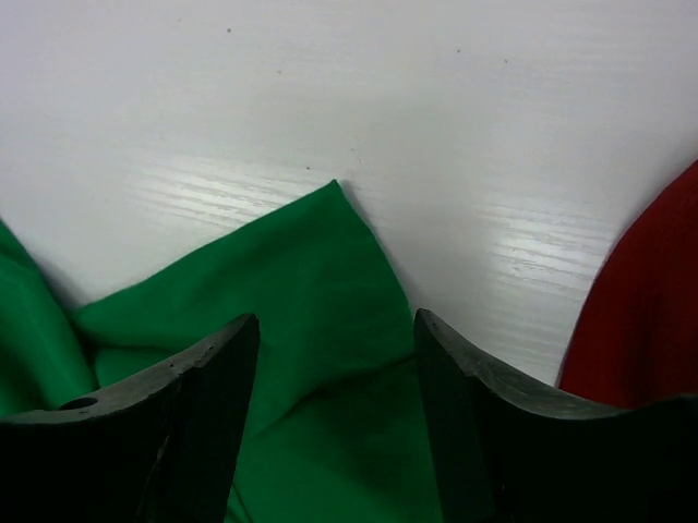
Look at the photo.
Input: The point at (182, 435) or the point at (368, 284), farther from camera?
Output: the point at (368, 284)
Input: What's the camera's distance to the point at (301, 491) in centimeters?
Output: 17.7 centimeters
Input: what depth is the point at (459, 270) at
Report lengths in centimeters.
Output: 17.2 centimeters
Input: I need the actual distance from the point at (368, 284) to the point at (301, 491), not the on-screen one. Report lengths in centimeters.
Output: 9.0 centimeters
Input: Roughly how far is the point at (459, 270) from the point at (182, 435) in the actual scene in centimeters?
Output: 12.1 centimeters
Input: How far do you reckon the point at (181, 136) is from the point at (32, 218) in centimeters?
Output: 9.4 centimeters
